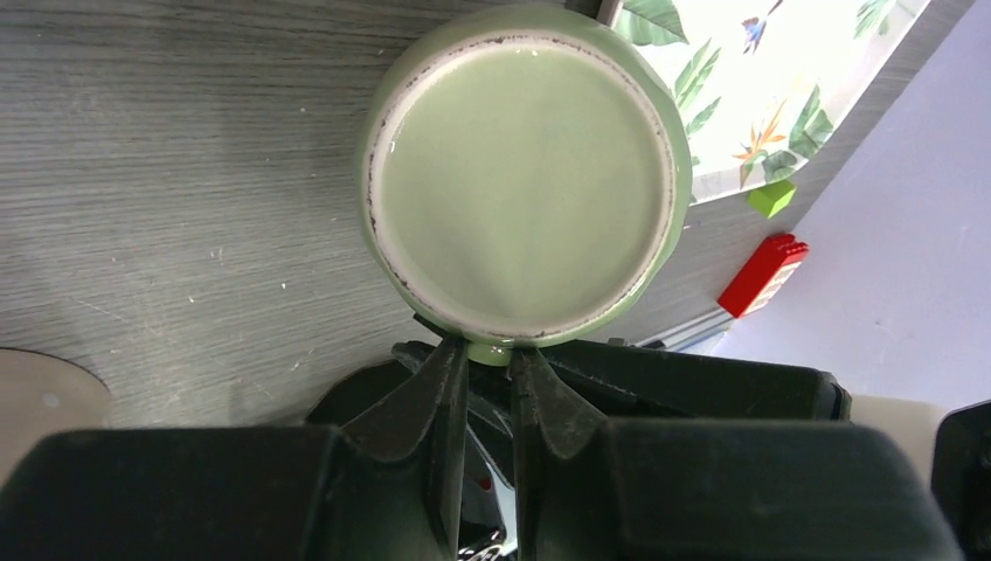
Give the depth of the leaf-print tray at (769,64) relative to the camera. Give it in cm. 30.8
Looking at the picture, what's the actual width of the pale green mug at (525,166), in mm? 76
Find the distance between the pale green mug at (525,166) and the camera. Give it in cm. 11.4
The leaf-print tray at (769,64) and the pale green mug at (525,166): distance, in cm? 27.6
